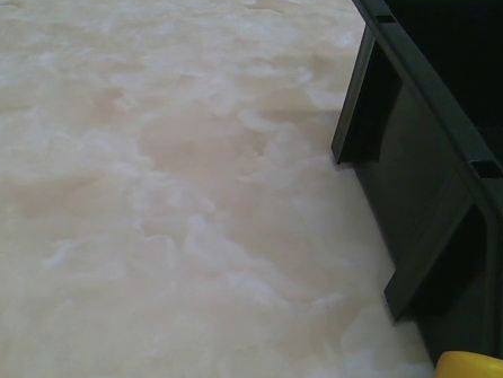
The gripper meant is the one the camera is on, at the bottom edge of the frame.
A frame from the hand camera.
Relative to my fingers, the black container seen at column 456, row 133 is on my right.
In gripper coordinates, the vertical delta from the gripper's pointing axis to the black container seen at column 456, row 133 is 0.035 meters up.
